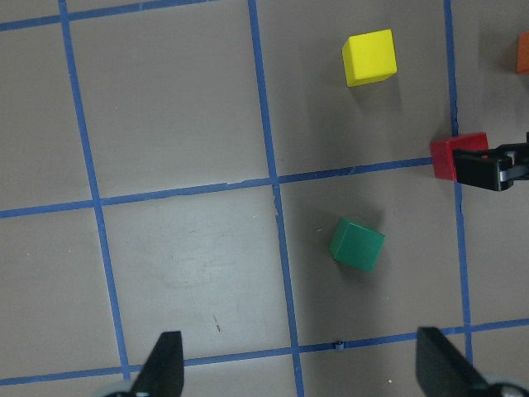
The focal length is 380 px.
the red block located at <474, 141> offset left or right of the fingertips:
0.230 m right.
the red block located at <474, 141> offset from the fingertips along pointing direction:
0.305 m.
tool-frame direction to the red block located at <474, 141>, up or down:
Up.
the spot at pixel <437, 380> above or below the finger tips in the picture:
Below.
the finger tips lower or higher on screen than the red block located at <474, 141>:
Lower.
